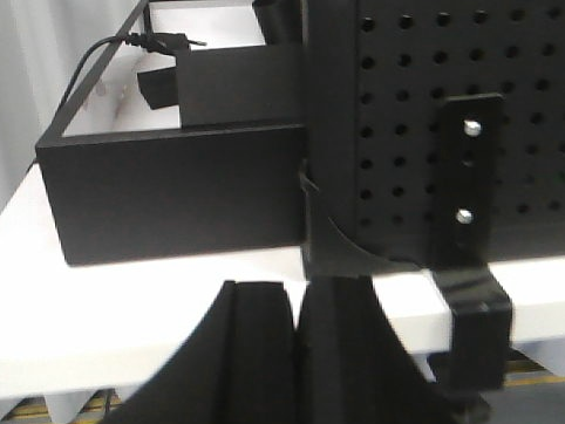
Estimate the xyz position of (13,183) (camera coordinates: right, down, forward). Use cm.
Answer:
(-47.8, -5.2, 104.3)

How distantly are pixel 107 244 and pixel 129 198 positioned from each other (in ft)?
0.103

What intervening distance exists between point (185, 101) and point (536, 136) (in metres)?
0.173

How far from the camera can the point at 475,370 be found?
0.952ft

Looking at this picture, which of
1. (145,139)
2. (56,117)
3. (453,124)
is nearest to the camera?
(453,124)

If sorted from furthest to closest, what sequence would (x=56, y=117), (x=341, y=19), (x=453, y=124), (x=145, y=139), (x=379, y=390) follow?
1. (x=56, y=117)
2. (x=145, y=139)
3. (x=453, y=124)
4. (x=341, y=19)
5. (x=379, y=390)

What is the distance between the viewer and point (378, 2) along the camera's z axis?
0.234 m

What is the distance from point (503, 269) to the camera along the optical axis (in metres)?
0.304

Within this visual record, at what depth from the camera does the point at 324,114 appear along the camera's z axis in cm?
25.6

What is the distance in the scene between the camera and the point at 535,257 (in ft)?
1.004

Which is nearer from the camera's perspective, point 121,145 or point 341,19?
point 341,19

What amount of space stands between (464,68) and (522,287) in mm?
117

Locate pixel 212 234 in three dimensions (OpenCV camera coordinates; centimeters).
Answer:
(-3.8, 1.2, 31.8)

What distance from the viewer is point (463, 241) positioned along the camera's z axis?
291mm

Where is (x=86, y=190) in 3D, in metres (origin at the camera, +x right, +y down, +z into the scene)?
(-0.100, -0.011, 0.298)

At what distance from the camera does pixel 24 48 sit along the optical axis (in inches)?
38.18

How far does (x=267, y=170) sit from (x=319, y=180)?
0.038 m

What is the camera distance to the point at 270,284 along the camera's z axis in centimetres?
11.4

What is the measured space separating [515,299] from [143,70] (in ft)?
1.266

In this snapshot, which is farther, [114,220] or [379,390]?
[114,220]

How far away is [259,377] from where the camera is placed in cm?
8.5

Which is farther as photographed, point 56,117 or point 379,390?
point 56,117

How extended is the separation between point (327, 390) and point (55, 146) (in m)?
0.242
